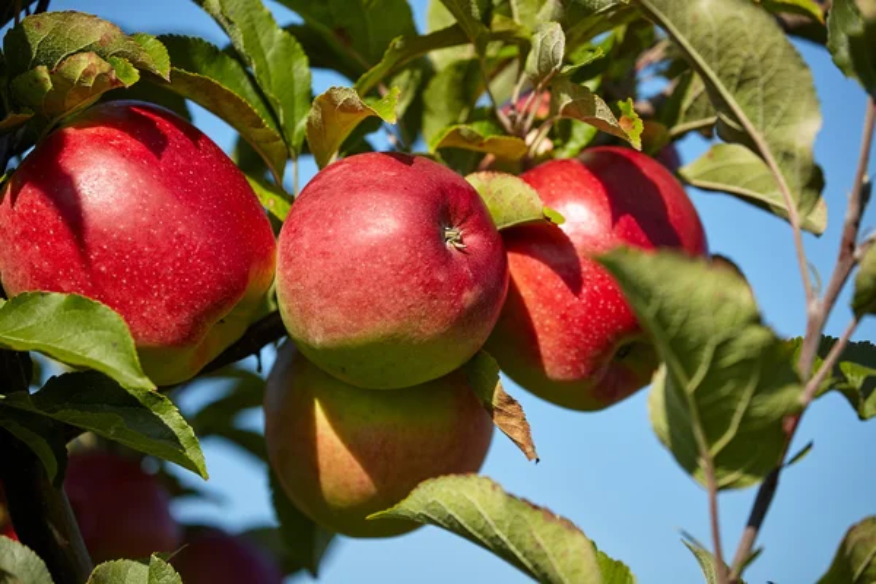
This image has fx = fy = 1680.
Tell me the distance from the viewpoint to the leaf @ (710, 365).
39.7 centimetres
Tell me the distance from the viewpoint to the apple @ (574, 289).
53.1 centimetres
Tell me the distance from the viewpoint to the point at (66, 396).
46.2 centimetres
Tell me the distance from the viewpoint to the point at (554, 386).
54.7 centimetres
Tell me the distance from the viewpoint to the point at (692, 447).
41.6 centimetres
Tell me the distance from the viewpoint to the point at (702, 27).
45.4 centimetres
